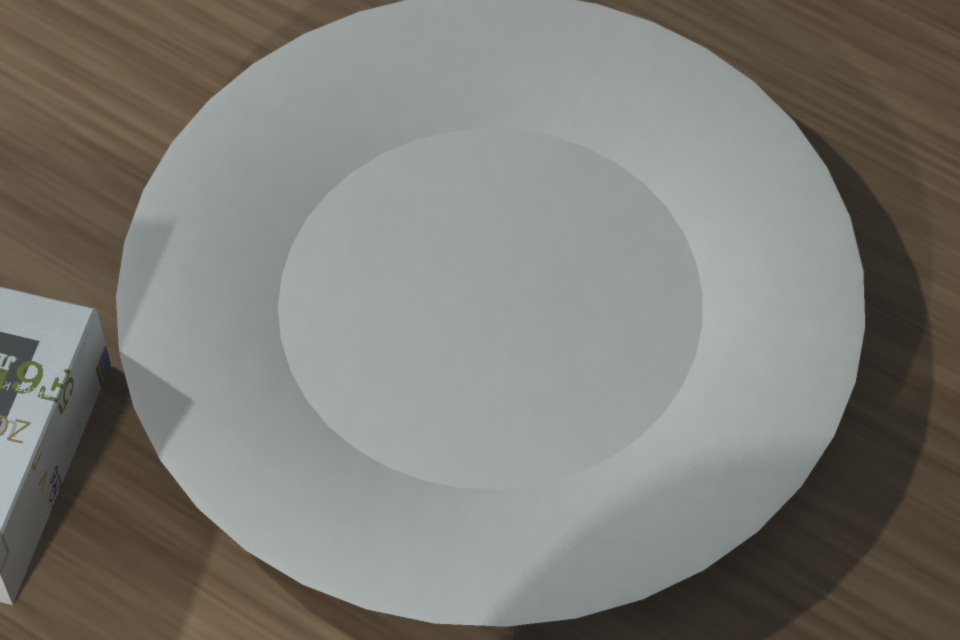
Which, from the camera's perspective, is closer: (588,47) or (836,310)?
(836,310)

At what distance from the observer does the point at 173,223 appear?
795 millimetres

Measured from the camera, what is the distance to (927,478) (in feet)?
2.49

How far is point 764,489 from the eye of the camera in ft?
2.43

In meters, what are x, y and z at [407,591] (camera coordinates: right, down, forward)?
(-0.021, 0.080, 0.725)

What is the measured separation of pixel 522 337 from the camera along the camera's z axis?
78.2cm

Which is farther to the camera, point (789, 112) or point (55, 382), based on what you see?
point (789, 112)

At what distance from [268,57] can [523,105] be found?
88mm

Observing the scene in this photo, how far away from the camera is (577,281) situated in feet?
2.60

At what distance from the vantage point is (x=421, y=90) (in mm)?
827

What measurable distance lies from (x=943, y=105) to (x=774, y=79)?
0.190ft

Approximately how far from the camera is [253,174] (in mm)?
808

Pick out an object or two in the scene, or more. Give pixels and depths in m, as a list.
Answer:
- plate (490, 309): 0.787 m

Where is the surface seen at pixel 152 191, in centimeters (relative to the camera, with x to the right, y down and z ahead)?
(-10.7, -4.2, 80.0)

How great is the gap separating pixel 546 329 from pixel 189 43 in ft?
0.56

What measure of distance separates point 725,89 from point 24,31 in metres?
0.24

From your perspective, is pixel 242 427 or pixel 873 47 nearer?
pixel 242 427

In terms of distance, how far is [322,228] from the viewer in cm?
80.4
